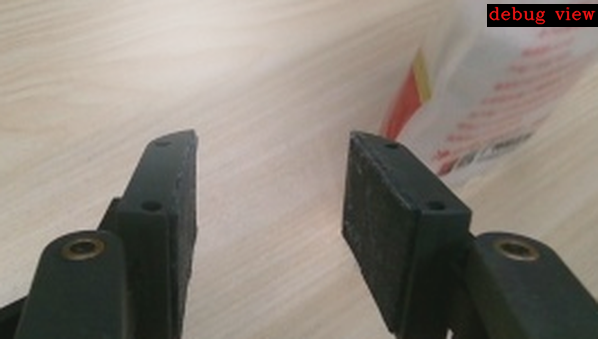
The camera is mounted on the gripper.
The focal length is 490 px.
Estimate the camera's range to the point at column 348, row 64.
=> 23.2 centimetres.
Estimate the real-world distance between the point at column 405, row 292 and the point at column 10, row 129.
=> 15.2 centimetres.
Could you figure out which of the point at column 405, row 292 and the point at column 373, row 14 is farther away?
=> The point at column 373, row 14.
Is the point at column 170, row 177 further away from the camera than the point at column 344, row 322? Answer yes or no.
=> No.
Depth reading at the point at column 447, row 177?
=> 18.5 centimetres.
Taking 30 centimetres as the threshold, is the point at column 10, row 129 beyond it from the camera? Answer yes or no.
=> No.
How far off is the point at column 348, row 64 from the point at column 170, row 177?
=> 15.9 centimetres.
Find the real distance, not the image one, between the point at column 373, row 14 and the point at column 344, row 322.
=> 16.3 centimetres.
